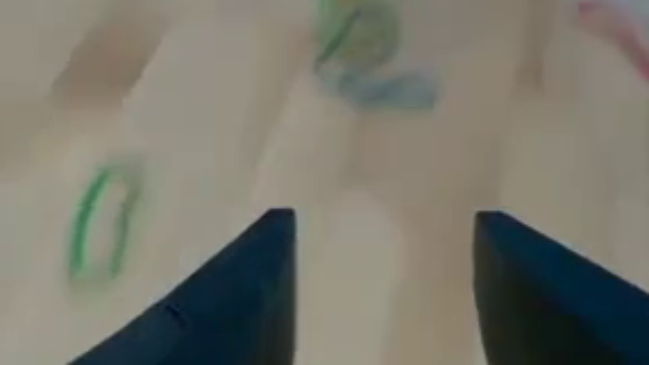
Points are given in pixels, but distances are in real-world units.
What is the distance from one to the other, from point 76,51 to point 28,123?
63mm

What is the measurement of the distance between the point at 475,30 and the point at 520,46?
0.034 metres

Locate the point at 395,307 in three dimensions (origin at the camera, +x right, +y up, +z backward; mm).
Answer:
(38, -66, -402)

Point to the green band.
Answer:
(103, 218)

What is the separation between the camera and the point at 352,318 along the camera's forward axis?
39.5 cm

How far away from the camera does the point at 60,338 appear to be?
14.39 inches

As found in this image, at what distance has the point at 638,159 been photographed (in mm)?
484

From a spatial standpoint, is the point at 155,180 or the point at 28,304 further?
the point at 155,180

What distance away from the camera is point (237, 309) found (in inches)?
2.90

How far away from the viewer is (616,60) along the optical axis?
53.2 cm

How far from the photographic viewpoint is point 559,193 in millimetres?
459

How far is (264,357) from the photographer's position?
79mm

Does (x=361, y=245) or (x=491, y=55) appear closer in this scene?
(x=361, y=245)

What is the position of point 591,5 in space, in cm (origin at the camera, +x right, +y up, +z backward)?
(20.4, 13.6, -56.1)

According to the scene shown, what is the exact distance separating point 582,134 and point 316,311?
0.221 m

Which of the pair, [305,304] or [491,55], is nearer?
[305,304]

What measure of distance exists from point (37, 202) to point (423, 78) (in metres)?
0.257

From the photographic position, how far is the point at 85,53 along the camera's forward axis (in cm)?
46.5
